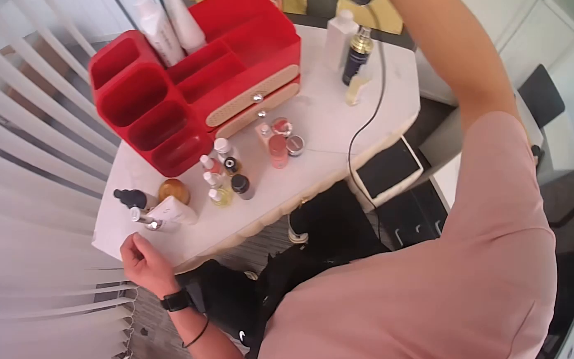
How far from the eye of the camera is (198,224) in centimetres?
48.0

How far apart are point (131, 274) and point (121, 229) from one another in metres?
0.15

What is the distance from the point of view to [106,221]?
469 millimetres

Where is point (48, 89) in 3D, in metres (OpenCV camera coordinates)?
(-0.710, -0.261, 0.467)

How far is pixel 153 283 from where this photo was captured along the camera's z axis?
394 millimetres

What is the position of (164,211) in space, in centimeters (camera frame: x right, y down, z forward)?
(-19.2, 5.2, 36.5)

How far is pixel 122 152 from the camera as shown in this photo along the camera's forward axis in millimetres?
491

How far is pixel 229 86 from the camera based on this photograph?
440 mm

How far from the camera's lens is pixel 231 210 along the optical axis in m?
0.49

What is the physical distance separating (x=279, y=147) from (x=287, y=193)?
0.355 ft

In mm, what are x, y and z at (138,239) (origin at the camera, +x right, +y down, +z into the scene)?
(-275, 116, 406)

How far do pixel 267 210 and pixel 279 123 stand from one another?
17.3cm

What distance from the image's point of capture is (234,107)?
419 millimetres

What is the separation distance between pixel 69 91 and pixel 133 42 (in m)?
0.44

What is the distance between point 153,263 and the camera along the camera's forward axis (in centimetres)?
39.9

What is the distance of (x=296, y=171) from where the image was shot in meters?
0.51
